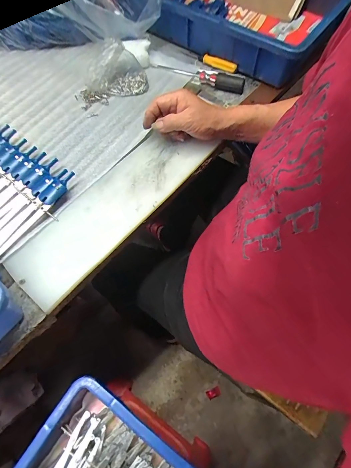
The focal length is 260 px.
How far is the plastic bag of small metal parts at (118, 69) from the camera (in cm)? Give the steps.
Edge pixels: (79, 95), (147, 77)
Actual span across the view ≈ 11.3 cm
Span in pixels = sqrt((147 - 79)^2 + (95 - 77)^2) = 70 px
Distance from the camera = focal length * actual span / span in pixels = 260 * 11.3 / 70 = 42.0 cm
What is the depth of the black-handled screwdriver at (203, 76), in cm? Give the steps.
Edge pixels: (152, 66), (244, 86)
Actual span across the view ≈ 16.7 cm
Span in pixels = sqrt((244 - 152)^2 + (86 - 66)^2) = 94 px
Distance from the camera = focal length * actual span / span in pixels = 260 * 16.7 / 94 = 46.2 cm
